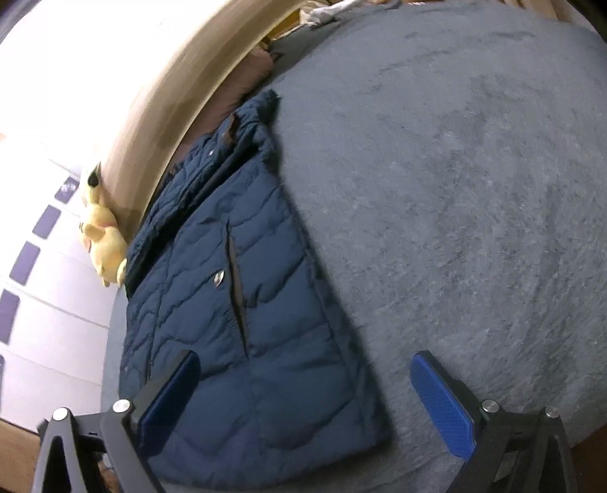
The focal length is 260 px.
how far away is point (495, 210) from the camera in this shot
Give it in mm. 122 millimetres
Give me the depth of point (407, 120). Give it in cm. 20.5 centimetres
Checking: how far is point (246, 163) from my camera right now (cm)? 32.7 centimetres
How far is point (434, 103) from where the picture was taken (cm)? 19.2 centimetres
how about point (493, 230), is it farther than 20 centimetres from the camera no
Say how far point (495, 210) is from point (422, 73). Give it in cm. 20.6 centimetres
